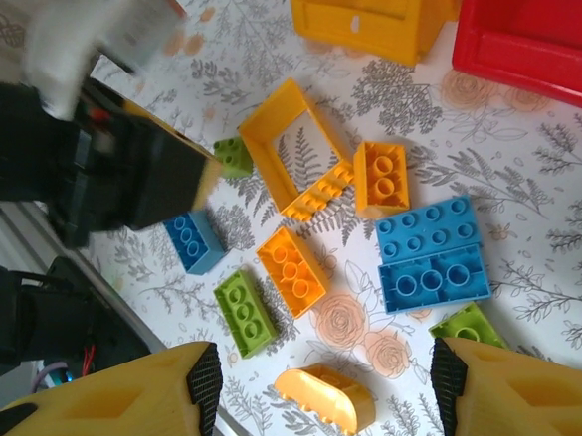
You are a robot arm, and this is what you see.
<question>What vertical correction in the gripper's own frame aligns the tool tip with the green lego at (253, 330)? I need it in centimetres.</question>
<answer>down by 14.2 centimetres</answer>
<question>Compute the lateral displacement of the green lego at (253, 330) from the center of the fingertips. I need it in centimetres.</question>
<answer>left by 5.3 centimetres</answer>
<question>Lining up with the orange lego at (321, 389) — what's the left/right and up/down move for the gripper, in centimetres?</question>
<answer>left by 0.0 centimetres; down by 13.3 centimetres</answer>
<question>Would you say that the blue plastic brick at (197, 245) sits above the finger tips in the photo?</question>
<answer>yes</answer>
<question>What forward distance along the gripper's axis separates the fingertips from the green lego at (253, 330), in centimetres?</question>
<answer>16.7 centimetres</answer>
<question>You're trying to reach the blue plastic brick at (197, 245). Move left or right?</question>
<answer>left</answer>
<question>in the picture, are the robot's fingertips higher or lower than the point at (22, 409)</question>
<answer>higher</answer>
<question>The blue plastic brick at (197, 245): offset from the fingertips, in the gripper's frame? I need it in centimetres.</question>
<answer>left by 10.6 centimetres; down by 9.8 centimetres; forward by 22.2 centimetres</answer>
